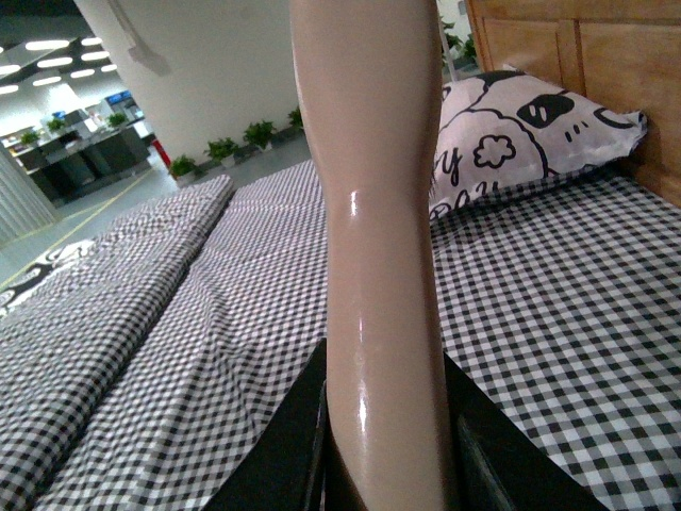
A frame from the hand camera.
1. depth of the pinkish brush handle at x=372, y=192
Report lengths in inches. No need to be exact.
4 inches, roughly.
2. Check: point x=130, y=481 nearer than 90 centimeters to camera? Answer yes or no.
yes
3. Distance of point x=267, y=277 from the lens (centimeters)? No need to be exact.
Looks like 93 centimeters.
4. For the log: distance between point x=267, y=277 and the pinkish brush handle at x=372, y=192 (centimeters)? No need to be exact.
Roughly 86 centimeters in a straight line.
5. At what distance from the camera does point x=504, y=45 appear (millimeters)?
I'd estimate 1057 millimeters.
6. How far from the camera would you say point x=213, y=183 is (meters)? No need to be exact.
Roughly 1.61 meters.
